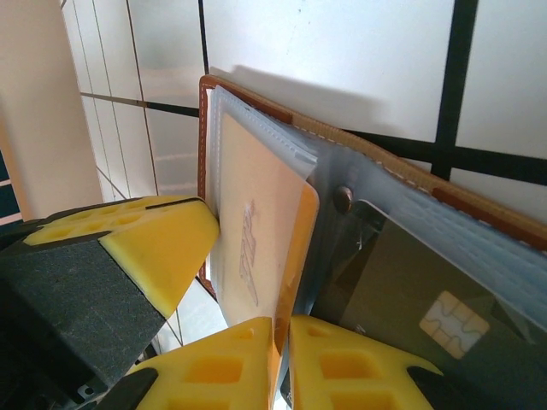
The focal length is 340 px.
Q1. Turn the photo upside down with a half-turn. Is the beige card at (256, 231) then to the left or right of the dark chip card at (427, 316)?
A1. Right.

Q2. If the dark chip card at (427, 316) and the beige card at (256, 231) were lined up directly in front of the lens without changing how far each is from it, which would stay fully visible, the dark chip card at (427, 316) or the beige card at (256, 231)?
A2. The dark chip card.

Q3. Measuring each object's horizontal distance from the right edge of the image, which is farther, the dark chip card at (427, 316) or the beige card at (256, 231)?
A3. The beige card.

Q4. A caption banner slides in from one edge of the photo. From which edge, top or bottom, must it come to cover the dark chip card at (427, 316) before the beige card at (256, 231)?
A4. Bottom.

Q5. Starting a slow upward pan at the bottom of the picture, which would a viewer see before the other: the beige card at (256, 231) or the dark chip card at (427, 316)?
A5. The dark chip card.

